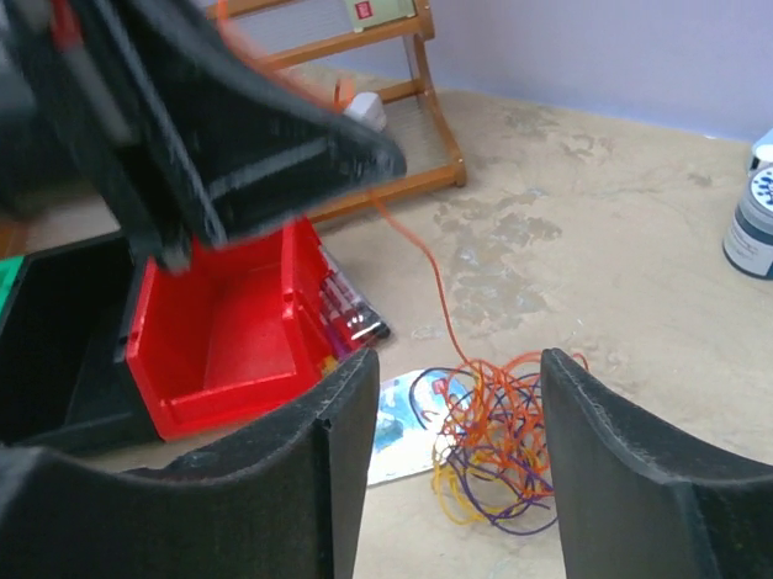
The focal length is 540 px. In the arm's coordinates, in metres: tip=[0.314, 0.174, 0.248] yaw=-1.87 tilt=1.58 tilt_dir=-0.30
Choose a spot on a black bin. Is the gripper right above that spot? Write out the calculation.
Black bin: at (53, 397)
Where the gripper would land: (514, 569)
Gap right in the picture ≈ -0.364 m
Gap up in the picture ≈ 0.131 m
Picture right, in the arm's axes = (cos(yaw), sin(yaw)) = (cos(-1.87), sin(-1.87)) = (-0.295, -0.956)
Picture up, in the arm's axes = (-sin(yaw), cos(yaw)) = (0.956, -0.295)
Move = gap right × picture right + gap up × picture up = -0.364 × (-0.295, -0.956) + 0.131 × (0.956, -0.295) = (0.233, 0.309) m
Goal = tip + move = (0.314, 0.174) + (0.233, 0.309) = (0.547, 0.483) m
Distance to move = √(0.233² + 0.309²) = 0.387 m
Lined up (within 0.02 m)? 0.387 ≥ 0.02, so no
